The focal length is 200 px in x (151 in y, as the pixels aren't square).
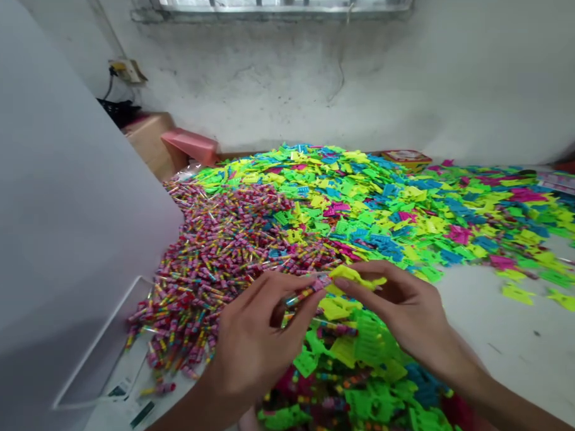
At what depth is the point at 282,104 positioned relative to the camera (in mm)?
913

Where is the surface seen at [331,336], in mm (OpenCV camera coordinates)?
(58, 217, 267)

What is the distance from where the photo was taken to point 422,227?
645mm

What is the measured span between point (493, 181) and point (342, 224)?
0.80 metres

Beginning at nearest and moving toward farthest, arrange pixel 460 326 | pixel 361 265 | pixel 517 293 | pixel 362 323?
pixel 361 265 → pixel 362 323 → pixel 460 326 → pixel 517 293

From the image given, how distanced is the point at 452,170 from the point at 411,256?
0.94m

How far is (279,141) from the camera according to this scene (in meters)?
1.05

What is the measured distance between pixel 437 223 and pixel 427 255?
6.22 inches

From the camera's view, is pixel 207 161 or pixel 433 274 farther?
pixel 207 161

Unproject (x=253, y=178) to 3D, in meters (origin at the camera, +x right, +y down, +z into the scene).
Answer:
(-0.120, -0.169, 0.682)

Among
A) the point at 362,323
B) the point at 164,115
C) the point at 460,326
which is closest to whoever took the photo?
the point at 362,323

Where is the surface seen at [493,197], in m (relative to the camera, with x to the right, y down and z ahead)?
(0.788, -0.090, 0.785)

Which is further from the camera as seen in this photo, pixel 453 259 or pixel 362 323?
pixel 453 259

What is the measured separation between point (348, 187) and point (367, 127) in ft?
1.75

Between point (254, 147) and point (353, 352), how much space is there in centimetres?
111.9

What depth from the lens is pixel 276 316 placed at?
0.657 feet

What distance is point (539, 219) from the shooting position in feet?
2.35

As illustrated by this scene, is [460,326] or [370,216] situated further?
[370,216]

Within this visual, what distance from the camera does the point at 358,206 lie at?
0.68 meters

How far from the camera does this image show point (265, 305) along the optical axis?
0.512 feet

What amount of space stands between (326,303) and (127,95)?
122.1 centimetres

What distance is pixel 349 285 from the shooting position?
202 millimetres

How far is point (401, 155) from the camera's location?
41.15 inches
